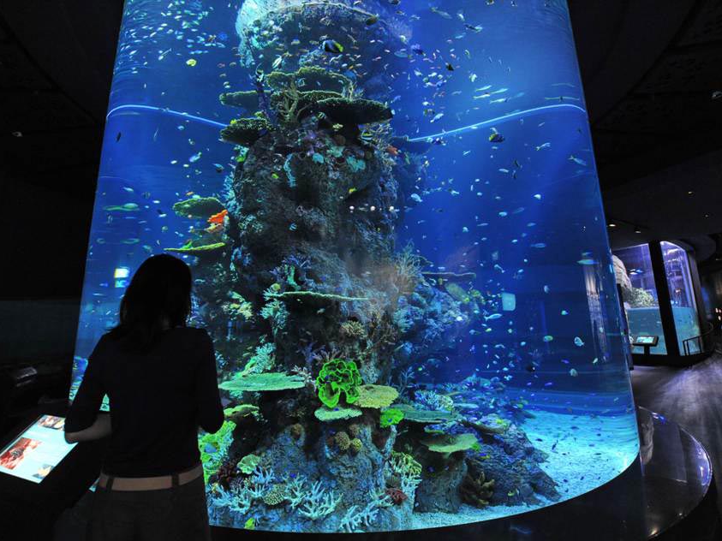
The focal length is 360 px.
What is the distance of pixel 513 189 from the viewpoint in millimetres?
5741

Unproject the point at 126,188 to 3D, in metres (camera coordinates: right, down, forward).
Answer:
(-2.79, -0.97, 4.25)

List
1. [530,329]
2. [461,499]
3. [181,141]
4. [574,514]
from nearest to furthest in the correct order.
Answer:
[574,514]
[461,499]
[530,329]
[181,141]

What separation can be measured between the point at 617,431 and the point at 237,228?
464 cm

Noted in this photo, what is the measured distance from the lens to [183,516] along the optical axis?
3.96ft

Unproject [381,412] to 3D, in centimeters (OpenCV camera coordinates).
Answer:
(20, 134, 336)

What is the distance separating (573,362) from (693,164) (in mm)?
6914

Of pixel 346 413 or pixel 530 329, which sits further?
pixel 530 329

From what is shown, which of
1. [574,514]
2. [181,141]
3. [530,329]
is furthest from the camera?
[181,141]

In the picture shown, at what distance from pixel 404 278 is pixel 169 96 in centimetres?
422

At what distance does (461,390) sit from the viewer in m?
5.70

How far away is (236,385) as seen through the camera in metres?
3.25

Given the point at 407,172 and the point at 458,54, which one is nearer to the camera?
the point at 458,54

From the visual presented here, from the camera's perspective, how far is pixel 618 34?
15.8 feet

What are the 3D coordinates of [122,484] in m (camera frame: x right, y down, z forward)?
(-0.79, 0.71, 1.18)

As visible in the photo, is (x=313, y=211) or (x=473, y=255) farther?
(x=473, y=255)

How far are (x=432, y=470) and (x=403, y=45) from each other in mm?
5572

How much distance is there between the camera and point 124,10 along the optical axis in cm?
413

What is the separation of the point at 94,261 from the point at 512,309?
17.7 ft

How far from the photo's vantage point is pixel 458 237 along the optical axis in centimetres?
537

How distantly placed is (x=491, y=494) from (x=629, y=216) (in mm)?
11131

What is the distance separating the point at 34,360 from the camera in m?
8.08

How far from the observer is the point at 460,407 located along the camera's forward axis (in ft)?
16.2
